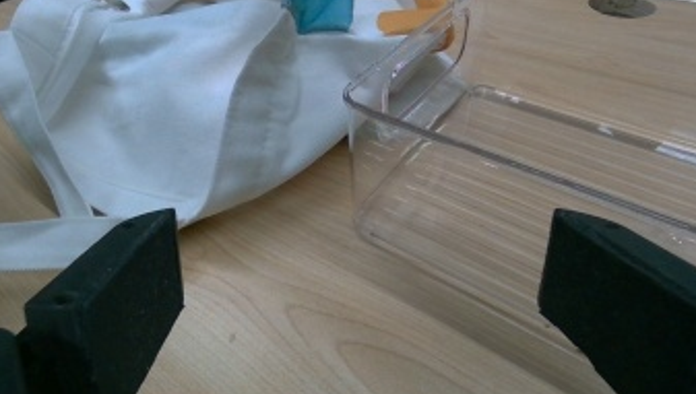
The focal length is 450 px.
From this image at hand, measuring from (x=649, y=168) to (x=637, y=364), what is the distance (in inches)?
8.33

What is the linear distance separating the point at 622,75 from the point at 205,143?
28.0 centimetres

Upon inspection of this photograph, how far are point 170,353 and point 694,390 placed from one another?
0.569 feet

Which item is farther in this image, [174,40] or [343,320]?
[174,40]

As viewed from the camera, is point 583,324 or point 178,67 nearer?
point 583,324

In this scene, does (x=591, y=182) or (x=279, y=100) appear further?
(x=591, y=182)

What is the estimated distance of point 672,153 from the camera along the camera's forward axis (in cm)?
25.8

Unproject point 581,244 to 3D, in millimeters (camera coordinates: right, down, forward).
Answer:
(45, 9, 90)

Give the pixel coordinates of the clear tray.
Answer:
(422, 87)

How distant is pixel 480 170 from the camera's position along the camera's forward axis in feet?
0.516

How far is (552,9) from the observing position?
1.284 ft

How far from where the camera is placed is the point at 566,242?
0.094 meters

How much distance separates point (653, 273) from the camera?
7.6 cm

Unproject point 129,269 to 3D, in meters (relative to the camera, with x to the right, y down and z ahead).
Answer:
(-0.036, 0.012, 0.071)

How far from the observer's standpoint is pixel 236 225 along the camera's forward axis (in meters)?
0.233

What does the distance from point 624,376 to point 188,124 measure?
0.741 feet

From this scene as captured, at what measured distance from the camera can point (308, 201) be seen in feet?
0.801

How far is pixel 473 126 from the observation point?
0.923 feet
